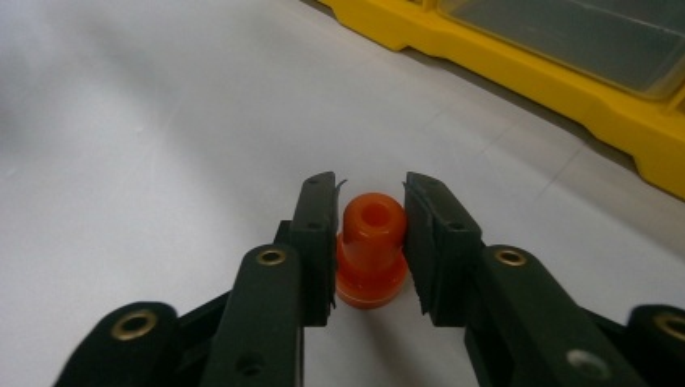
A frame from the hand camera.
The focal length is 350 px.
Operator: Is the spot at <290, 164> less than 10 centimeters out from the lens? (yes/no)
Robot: no
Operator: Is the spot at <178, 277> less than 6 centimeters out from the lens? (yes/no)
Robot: no
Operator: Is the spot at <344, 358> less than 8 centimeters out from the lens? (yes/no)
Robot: no
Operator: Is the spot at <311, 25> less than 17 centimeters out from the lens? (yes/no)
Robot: no
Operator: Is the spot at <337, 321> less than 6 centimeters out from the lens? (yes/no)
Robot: no
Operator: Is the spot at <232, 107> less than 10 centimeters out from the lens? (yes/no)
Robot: no
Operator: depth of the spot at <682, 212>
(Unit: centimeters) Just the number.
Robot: 14.2
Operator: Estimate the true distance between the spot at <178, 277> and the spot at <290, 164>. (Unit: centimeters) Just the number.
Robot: 6.5
